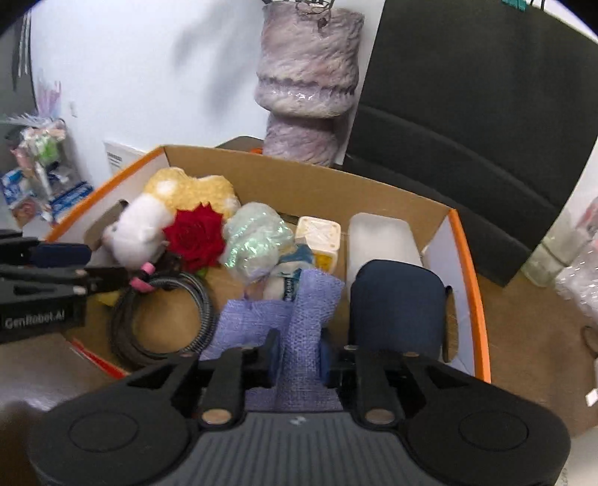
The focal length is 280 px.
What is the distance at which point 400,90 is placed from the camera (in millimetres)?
223

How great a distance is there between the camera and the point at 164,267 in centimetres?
21.0

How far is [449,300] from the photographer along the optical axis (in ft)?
0.623

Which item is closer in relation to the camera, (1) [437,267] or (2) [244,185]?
(1) [437,267]

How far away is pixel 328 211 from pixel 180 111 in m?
0.500

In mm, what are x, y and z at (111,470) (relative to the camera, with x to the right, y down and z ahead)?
(-34, 37, 31)

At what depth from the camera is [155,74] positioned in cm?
48.3

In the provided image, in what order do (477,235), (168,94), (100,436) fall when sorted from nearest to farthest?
(100,436) < (477,235) < (168,94)

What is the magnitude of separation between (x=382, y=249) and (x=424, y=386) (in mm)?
170

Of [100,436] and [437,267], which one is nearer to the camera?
[100,436]

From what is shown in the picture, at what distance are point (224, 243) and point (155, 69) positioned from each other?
0.598 meters

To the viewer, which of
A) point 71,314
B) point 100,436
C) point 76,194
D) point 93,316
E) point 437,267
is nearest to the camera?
point 100,436

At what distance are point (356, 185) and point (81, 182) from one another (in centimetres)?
157.7

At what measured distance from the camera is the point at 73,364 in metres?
0.156

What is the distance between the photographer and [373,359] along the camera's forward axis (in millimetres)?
87

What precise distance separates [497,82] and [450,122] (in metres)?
0.069

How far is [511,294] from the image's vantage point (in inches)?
10.42

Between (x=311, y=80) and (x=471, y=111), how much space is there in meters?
0.170

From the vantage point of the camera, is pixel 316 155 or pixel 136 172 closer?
pixel 136 172

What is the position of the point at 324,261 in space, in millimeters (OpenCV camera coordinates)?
(19, -6, 226)

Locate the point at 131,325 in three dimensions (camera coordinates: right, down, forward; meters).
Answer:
(-0.127, 0.042, 0.178)

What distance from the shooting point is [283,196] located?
0.278 m

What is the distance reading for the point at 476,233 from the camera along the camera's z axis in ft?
0.860
